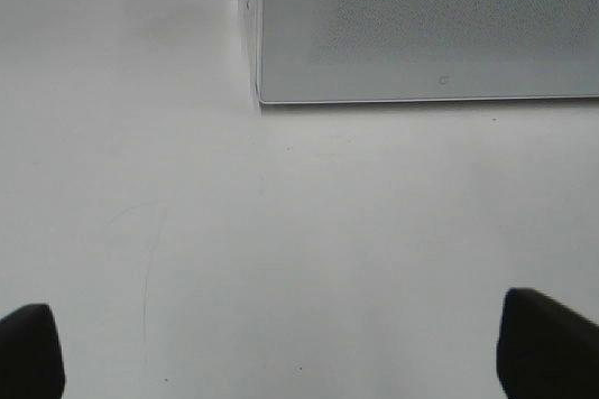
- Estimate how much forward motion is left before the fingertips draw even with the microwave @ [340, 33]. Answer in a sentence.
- Only counting the approach direction, the microwave @ [340, 33] is forward of the fingertip plane by 40.5 centimetres.
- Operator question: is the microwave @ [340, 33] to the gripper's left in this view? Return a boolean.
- false
